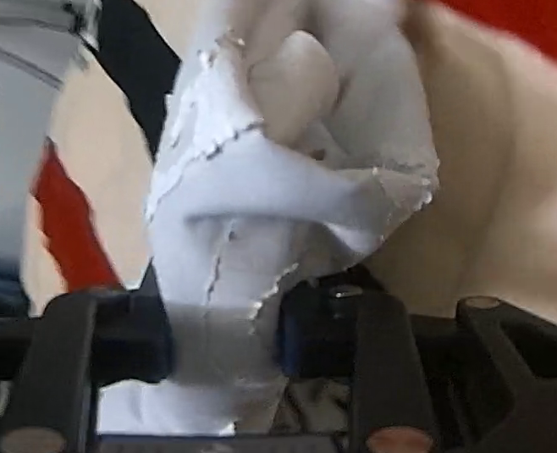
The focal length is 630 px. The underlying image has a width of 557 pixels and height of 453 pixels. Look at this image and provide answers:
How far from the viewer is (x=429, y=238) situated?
22.8cm

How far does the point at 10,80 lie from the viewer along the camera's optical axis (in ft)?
5.503

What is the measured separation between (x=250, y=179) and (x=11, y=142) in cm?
190.0

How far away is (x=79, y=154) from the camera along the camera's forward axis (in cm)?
60.7

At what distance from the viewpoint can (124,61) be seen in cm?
53.4

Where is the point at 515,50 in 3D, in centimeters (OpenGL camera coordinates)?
(8.4, 5.8, -20.1)

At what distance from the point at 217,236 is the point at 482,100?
0.482 feet

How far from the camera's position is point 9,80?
167.5 centimetres

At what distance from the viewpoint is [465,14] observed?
0.729 feet

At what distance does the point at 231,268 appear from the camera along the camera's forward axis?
101 millimetres

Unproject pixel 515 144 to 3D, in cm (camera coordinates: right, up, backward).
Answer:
(8.0, 2.5, -20.0)

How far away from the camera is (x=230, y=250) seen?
0.100 meters

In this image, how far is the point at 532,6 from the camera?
19.5 centimetres

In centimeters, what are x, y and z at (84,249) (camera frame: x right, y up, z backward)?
(-17.9, -2.4, -56.5)
